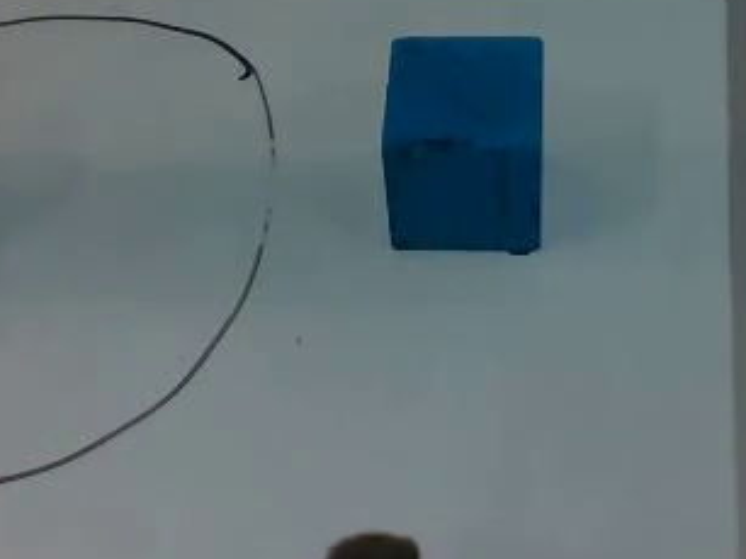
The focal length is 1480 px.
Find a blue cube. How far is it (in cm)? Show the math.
Location: (467, 98)
Opposite edges: (460, 247), (464, 36)
Apparent size = √((464 - 460)² + (247 - 36)²) = 211 px
Actual size ≈ 6.8 cm
Distance from the camera = focal length × actual size / apparent size = 1480 × 6.8 / 211 = 47.7 cm
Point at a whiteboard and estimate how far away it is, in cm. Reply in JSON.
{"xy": [521, 414], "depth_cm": 44.3}
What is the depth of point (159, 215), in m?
0.502
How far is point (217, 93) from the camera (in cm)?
54.0
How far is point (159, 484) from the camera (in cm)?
43.3
